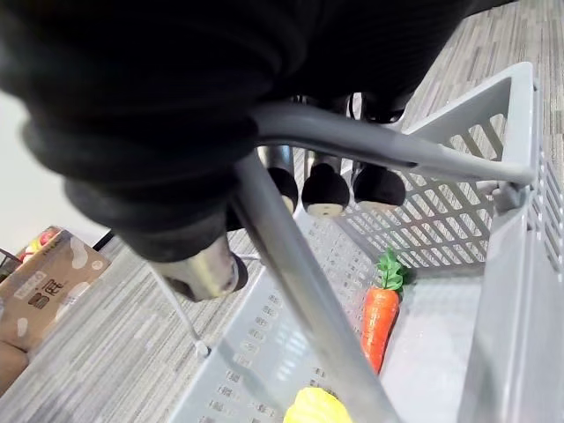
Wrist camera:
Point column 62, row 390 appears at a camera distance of 1030 mm.
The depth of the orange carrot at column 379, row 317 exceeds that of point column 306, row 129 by 269 mm.
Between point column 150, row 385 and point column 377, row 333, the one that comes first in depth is point column 377, row 333.
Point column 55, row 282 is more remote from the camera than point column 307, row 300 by 1299 mm.
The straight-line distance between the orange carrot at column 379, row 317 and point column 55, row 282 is 1655 mm.
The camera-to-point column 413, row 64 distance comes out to 69 mm.
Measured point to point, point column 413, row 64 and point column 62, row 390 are 1479 mm apart.
